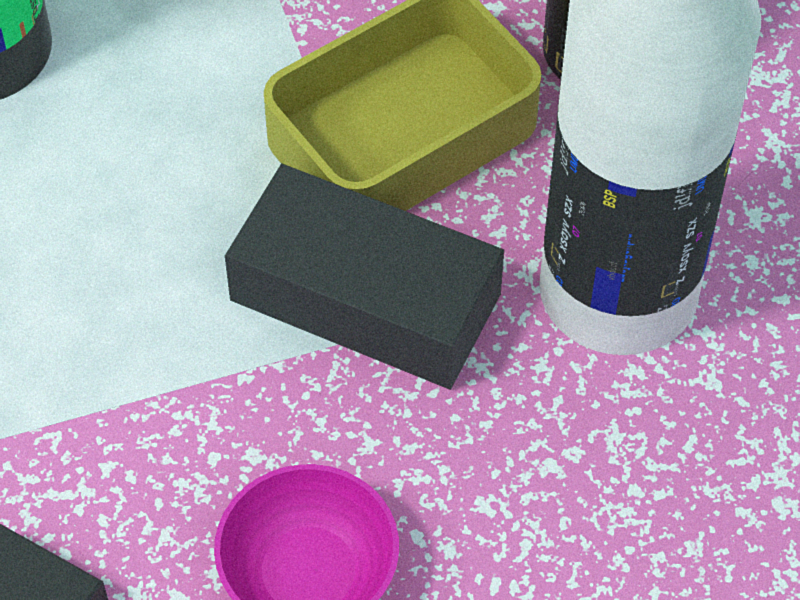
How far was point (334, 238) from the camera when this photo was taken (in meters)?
1.131

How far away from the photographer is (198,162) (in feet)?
3.986

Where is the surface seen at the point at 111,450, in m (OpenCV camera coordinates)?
(-0.152, 0.079, 1.116)

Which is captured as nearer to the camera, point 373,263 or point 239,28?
point 373,263

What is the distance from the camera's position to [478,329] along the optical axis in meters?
1.144

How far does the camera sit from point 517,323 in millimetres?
1159

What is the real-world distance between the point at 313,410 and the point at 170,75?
24.2 centimetres

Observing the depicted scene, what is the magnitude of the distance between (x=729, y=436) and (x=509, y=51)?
0.847ft

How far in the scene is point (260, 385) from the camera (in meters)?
1.137

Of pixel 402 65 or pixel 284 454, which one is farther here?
pixel 402 65

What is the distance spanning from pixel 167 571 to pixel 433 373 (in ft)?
0.575

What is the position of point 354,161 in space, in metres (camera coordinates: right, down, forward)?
(-0.026, -0.079, 1.212)

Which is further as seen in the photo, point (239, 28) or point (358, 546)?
point (239, 28)

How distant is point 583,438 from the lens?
1121mm

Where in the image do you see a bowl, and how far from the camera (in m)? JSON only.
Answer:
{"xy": [306, 538], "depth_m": 1.085}

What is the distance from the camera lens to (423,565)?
108.1cm

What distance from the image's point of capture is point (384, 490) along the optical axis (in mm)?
1104

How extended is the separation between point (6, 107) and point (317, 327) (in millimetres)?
242

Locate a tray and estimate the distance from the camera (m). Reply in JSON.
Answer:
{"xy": [405, 101], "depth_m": 1.235}
